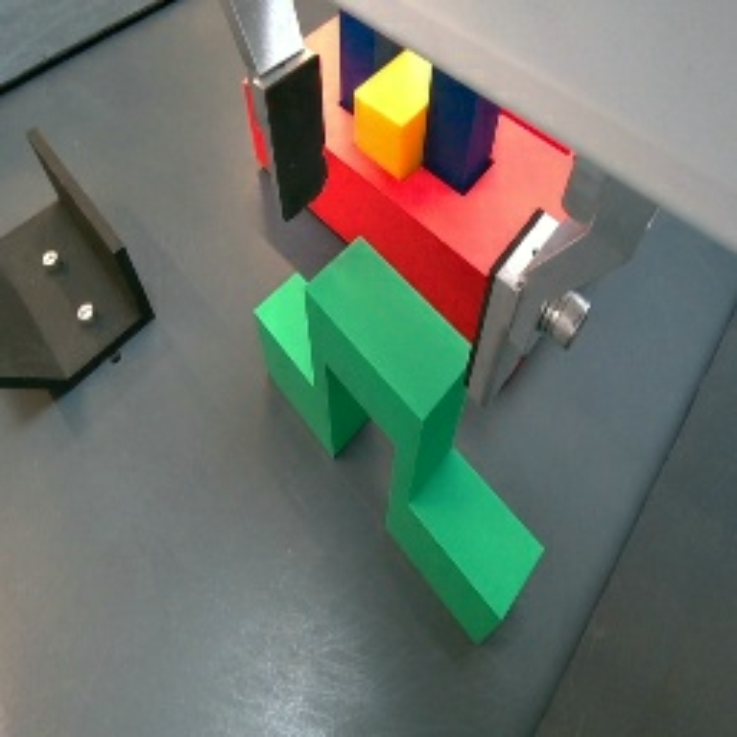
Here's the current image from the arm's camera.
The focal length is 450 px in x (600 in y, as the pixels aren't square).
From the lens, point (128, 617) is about 8 in away.
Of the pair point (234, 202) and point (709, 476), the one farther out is point (234, 202).
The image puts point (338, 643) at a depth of 8 in.
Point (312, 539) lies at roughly 9 in from the camera.
